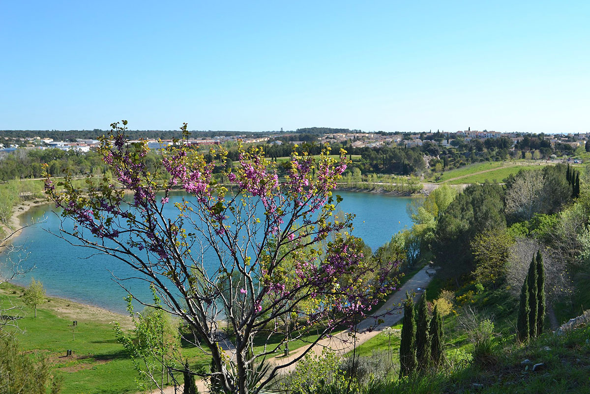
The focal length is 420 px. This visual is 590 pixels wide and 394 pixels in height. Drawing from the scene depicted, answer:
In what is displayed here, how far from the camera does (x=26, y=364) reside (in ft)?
31.8

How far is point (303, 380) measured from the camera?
8.13 metres

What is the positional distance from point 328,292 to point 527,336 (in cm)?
1196

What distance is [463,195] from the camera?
38906 millimetres

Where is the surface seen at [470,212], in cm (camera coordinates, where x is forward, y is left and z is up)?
(3066, -1268, -108)

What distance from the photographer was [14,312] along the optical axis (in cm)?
2792

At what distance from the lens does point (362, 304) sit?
17.3 ft

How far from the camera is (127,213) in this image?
188 inches

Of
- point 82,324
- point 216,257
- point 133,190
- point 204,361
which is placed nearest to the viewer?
point 133,190

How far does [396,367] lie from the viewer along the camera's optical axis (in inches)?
593

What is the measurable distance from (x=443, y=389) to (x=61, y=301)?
33.0m

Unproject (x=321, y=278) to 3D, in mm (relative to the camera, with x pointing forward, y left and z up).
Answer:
(4941, -306, -941)

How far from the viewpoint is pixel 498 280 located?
23219 millimetres

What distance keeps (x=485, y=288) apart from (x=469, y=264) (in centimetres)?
297

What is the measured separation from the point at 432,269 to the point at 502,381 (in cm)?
3043

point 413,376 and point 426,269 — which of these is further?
point 426,269

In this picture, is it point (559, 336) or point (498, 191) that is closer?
point (559, 336)

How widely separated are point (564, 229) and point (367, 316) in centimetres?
2005

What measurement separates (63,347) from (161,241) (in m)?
21.9

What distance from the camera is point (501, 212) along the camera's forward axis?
32.4 metres

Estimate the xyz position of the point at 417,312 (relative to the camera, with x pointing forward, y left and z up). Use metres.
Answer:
(15.88, -4.58, -4.33)

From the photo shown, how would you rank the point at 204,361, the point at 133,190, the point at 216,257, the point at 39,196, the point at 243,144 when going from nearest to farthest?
the point at 133,190 < the point at 243,144 < the point at 204,361 < the point at 216,257 < the point at 39,196
